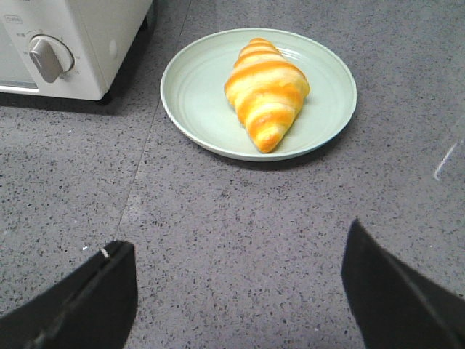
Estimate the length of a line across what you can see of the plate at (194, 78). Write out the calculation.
Actual size ~ 19.2 cm
Opposite edges: (161, 94), (356, 94)
Size in pixels = 356 - 161 = 195 px
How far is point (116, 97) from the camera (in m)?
0.392
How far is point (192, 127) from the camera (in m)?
0.355
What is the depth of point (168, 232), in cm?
29.2
